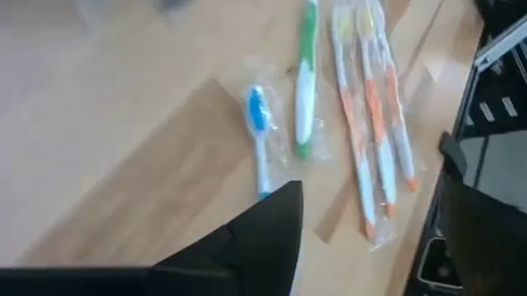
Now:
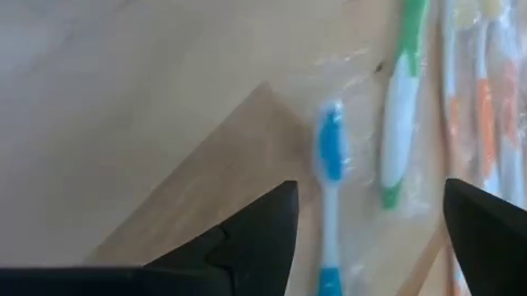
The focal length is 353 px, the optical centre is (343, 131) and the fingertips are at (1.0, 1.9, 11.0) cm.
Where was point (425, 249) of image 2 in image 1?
[338, 192]
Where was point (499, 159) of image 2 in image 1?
[389, 132]
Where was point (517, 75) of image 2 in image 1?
[399, 77]
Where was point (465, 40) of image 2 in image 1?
[350, 51]
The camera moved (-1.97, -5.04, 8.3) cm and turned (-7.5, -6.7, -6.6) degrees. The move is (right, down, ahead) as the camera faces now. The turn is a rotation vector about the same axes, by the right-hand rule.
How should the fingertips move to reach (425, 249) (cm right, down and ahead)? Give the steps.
Same point in image 1: (338, 192)
Lens distortion: small
With the camera's turn undone = (338, 192) rotated by (7.5, 6.7, 6.6) degrees = (375, 147)
Shift in y = 147 - 249 = -102 px
Pixels from centre = 147 - 131 = 16 px
Depth = (focal length * move down - pixels from centre * move ahead) / shift = (353 * (-5.04) - 16 * 8.3) / (-102) = (-1779.12 - 132.8) / (-102) = -1911.92 / (-102) = 18.7 cm
Right of the camera = (x - centre x) * depth / focal length = (425 - 343) * 18.7 / 353 = 4.3 cm
Down from the camera = (y - centre y) * depth / focal length = (249 - 131) * 18.7 / 353 = 6.3 cm
From the fingertips = (right, down, depth) - fingertips = (4.3, 6.3, 18.7) - (1.0, 1.9, 11.0) = (3.3, 4.4, 7.7) cm
Between the fingers? no
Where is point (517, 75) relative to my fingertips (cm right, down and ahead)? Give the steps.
Same point in image 1: (399, 77)
Lens distortion: small
With the camera's turn undone = (399, 77) rotated by (7.5, 6.7, 6.6) degrees = (454, 36)
Shift in x = 454 - 517 = -63 px
Pixels from centre = 454 - 343 = 111 px
Depth = (focal length * move right - pixels from centre * move ahead) / shift = (353 * (-1.97) - 111 * 8.3) / (-63) = (-695.41 - 921.3) / (-63) = -1616.71 / (-63) = 25.7 cm
Right of the camera = (x - centre x) * depth / focal length = (517 - 343) * 25.7 / 353 = 12.7 cm
Down from the camera = (y - centre y) * depth / focal length = (75 - 131) * 25.7 / 353 = -4.1 cm
From the fingertips = (right, down, depth) - fingertips = (12.7, -4.1, 25.7) - (1.0, 1.9, 11.0) = (11.7, -6.0, 14.7) cm
Between the fingers? no
